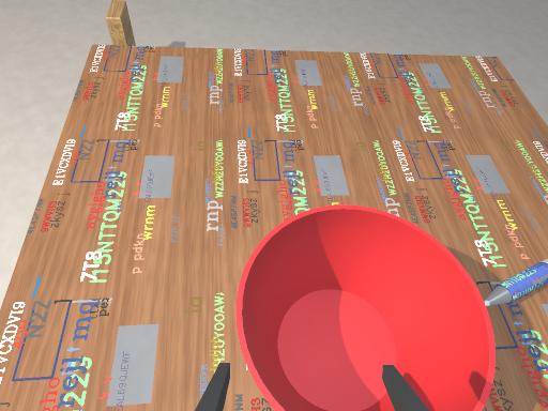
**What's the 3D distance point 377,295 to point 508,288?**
11.4 centimetres.

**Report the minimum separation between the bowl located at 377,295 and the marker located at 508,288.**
7.0 centimetres.

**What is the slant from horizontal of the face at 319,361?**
0 degrees.

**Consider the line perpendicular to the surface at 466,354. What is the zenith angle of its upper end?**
75 degrees.

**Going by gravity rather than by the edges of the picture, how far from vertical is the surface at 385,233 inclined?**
15 degrees.

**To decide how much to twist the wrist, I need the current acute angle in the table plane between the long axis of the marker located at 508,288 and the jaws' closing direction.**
27 degrees.

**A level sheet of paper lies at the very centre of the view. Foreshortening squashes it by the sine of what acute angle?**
54 degrees.

